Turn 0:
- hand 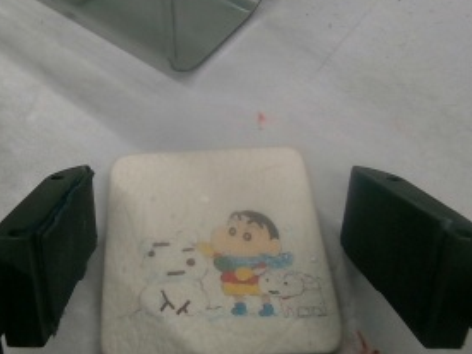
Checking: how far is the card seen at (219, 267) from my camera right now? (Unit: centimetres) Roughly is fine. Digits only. 10
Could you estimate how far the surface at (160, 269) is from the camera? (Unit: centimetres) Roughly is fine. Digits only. 9
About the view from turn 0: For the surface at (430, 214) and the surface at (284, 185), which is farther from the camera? surface at (284, 185)
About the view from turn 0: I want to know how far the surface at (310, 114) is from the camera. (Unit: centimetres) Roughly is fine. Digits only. 13
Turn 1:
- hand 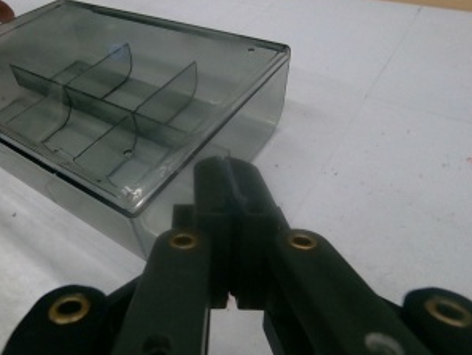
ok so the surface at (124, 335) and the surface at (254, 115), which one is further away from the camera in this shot surface at (254, 115)
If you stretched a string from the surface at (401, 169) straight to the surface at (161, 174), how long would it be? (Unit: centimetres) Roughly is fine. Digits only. 13
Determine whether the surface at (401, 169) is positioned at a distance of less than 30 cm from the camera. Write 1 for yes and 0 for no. 1
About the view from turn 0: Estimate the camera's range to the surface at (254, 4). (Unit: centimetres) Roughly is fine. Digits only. 16
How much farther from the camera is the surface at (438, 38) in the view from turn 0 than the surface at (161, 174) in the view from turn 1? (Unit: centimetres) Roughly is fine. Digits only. 3
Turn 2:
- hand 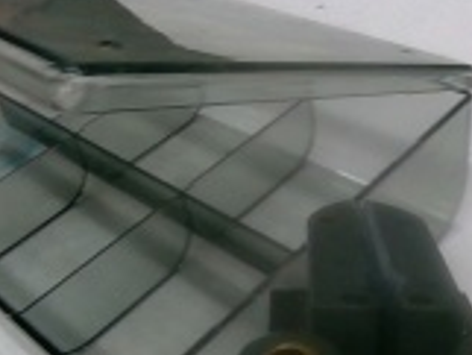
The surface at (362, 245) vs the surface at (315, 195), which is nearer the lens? surface at (362, 245)
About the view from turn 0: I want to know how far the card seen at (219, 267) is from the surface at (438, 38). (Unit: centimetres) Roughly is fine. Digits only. 13
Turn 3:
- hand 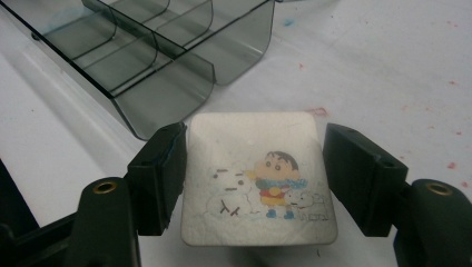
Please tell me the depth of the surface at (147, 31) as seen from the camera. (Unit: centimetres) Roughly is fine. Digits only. 19
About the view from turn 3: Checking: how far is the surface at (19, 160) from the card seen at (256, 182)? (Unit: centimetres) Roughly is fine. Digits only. 15
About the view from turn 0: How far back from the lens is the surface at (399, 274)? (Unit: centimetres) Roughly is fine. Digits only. 8
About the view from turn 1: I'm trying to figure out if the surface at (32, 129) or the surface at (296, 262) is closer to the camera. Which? surface at (296, 262)
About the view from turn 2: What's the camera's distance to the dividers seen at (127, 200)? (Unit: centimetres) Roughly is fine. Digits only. 24
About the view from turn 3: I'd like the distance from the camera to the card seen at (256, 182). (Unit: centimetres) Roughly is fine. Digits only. 8
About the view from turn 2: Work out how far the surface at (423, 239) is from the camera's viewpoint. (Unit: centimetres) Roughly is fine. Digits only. 9
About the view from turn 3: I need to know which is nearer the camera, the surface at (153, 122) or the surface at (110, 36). surface at (153, 122)
